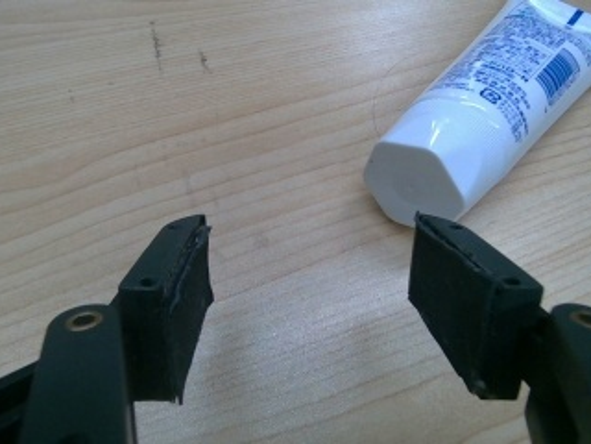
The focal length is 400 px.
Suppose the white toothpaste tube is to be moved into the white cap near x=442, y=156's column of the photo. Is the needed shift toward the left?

yes

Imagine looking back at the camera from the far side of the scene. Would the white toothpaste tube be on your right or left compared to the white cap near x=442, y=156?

left

